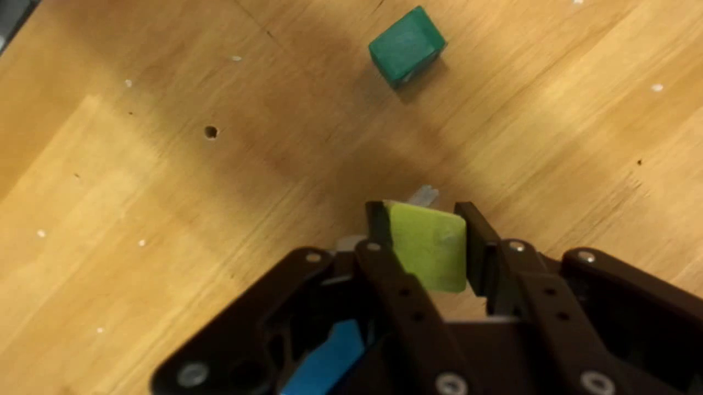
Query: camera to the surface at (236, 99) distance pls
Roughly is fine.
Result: About 12 in.
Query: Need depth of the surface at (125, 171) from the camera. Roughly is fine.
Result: About 12 in.
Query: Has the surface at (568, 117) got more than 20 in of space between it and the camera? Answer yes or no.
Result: No.
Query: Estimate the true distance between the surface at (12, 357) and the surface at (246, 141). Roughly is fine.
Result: About 11 in.
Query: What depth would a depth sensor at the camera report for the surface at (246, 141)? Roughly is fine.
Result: About 12 in.
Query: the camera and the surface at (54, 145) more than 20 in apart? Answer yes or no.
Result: No.
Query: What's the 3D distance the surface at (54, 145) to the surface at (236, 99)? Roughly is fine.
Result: About 6 in.
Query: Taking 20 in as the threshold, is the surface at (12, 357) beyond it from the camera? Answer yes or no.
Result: No.
